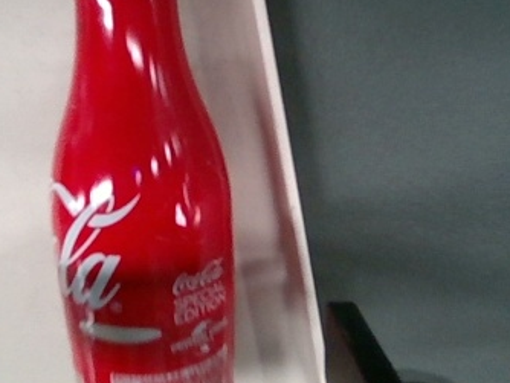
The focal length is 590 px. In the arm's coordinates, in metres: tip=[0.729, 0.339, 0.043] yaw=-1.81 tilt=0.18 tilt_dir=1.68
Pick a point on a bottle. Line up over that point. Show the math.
Bottle: pixel (142, 234)
Spot straight below the gripper: (150, 303)
Offset right in the image ≈ -0.001 m
Offset up in the image ≈ 0.020 m
Image right, in the arm's axes = (cos(yaw), sin(yaw)) = (cos(-1.81), sin(-1.81)) = (-0.237, -0.972)
Image up, in the arm's axes = (-sin(yaw), cos(yaw)) = (0.972, -0.237)
Move = offset right × image right + offset up × image up = -0.001 × (-0.237, -0.972) + 0.020 × (0.972, -0.237) = (0.020, -0.004) m
Goal = tip + move = (0.729, 0.339) + (0.020, -0.004) = (0.749, 0.335) m
Distance to move = √(0.020² + (-0.004)²) = 0.02040 m
Lined up to begin with (within 0.02 m)? 0.02040 ≥ 0.02, so no
